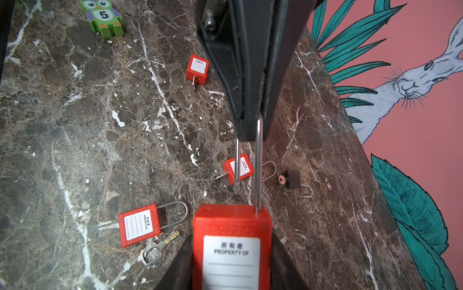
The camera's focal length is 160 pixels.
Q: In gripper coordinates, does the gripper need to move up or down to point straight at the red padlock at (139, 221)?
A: down
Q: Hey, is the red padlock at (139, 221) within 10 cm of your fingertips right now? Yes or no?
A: no
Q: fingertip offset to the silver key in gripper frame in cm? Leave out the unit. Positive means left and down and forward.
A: 10.4, 13.2, 7.7
